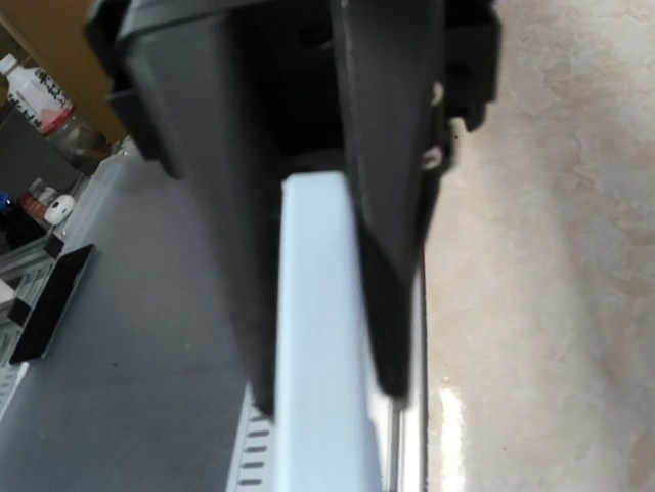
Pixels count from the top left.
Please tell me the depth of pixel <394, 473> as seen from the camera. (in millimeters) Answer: ~271 millimeters
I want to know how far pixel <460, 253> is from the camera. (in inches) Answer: ~13.8 inches
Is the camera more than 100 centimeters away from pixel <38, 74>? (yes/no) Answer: no
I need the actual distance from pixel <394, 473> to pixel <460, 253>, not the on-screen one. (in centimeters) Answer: ~15.2 centimeters
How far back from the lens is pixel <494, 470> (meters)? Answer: ~0.246 meters
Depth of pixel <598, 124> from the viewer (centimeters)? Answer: ~36.0 centimeters
